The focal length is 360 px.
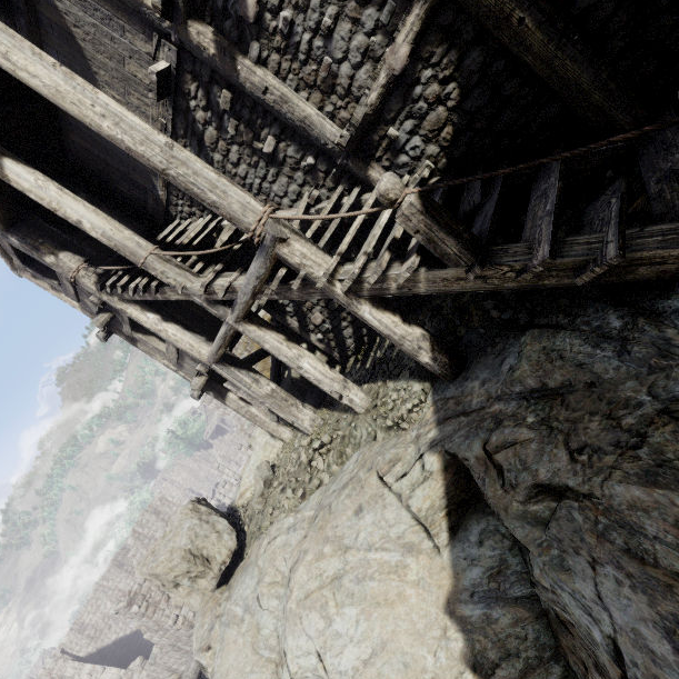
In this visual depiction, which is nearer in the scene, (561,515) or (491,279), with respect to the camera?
(561,515)

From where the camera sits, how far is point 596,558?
2535mm

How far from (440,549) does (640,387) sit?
116 inches

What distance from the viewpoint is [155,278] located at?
6.84 meters

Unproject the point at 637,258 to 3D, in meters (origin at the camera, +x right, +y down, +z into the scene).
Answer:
(2.42, -0.66, 2.87)

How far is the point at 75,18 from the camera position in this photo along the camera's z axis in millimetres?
5548

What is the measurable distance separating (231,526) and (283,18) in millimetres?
10331

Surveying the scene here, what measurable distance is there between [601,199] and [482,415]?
2558mm

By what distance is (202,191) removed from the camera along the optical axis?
419 cm

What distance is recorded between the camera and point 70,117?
281 inches

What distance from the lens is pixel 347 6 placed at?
13.6 feet

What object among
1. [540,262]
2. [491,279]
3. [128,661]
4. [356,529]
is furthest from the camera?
[128,661]

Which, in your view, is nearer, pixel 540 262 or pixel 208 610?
pixel 540 262

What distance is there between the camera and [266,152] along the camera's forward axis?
6002 mm

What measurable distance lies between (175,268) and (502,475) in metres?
5.65

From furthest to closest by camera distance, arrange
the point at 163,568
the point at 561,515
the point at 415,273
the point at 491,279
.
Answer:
the point at 163,568
the point at 415,273
the point at 491,279
the point at 561,515

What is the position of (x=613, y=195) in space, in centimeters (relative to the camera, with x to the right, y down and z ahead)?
(265, -140, 341)

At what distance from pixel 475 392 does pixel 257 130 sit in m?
5.30

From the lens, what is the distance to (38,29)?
19.3 feet

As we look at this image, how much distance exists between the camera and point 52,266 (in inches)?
295

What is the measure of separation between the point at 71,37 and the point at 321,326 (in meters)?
6.92

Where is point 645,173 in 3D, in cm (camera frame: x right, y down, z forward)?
(311, -169, 359)

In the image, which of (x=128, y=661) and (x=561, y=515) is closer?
(x=561, y=515)
